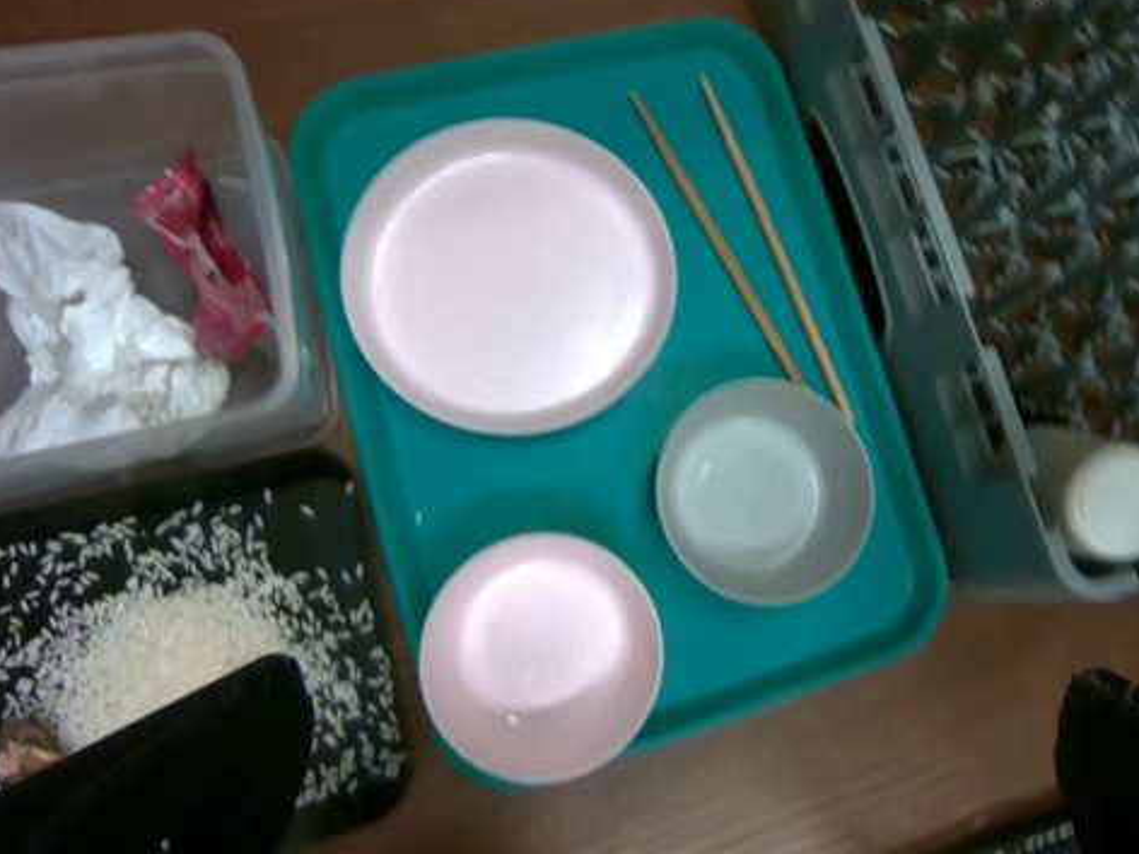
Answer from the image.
How wide is the large white plate seen at column 505, row 249, so I know how far to open the claw? Measure in mm.
Answer: 184 millimeters.
Measure how far the large white plate seen at column 505, row 249 and the grey dish rack seen at column 1048, row 119 are from each other. Measure in mm.
Answer: 363 millimeters.
Compute the depth of the large white plate seen at column 505, row 249 in camera coordinates. Measure in mm.
Answer: 458 millimeters.
